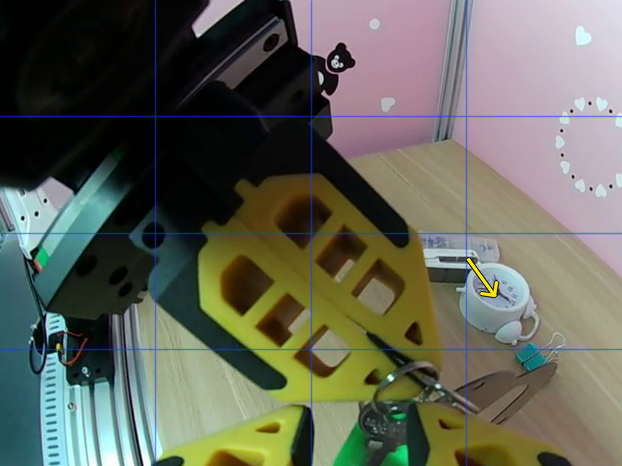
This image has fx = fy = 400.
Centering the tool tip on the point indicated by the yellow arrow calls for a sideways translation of 6.8 inches to the right.
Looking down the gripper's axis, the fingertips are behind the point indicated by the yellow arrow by 12.9 inches.
